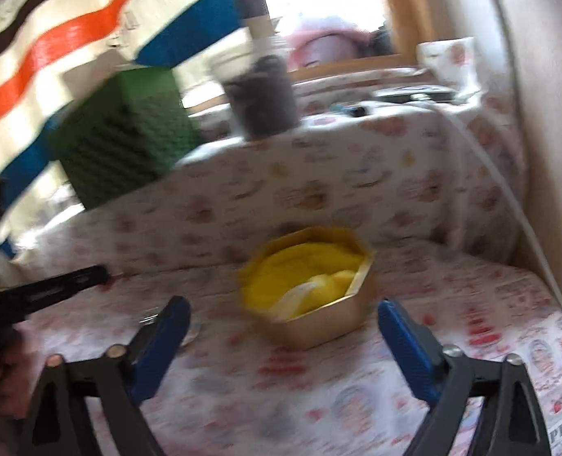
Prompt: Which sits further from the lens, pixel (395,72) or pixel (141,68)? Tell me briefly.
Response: Probably pixel (395,72).

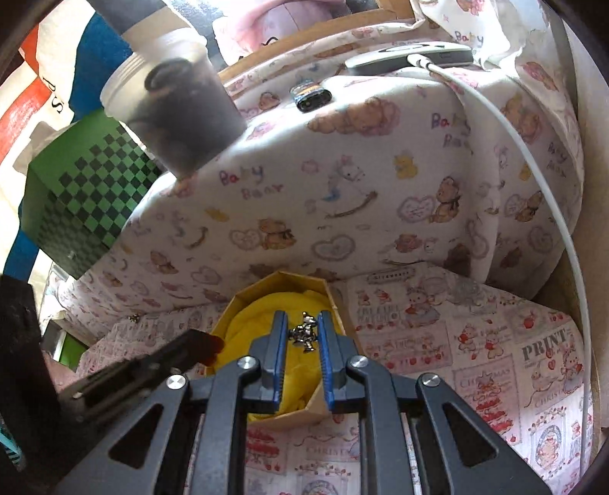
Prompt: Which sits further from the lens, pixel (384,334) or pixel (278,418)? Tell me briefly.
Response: Probably pixel (384,334).

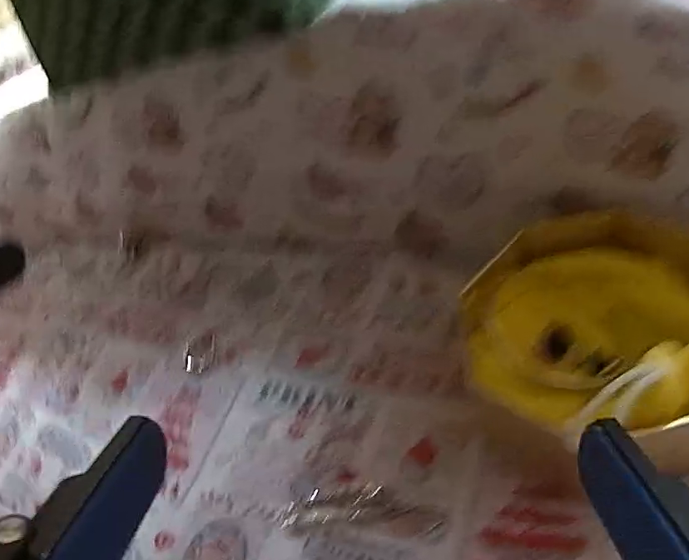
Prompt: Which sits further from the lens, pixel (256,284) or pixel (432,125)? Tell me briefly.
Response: Probably pixel (256,284).

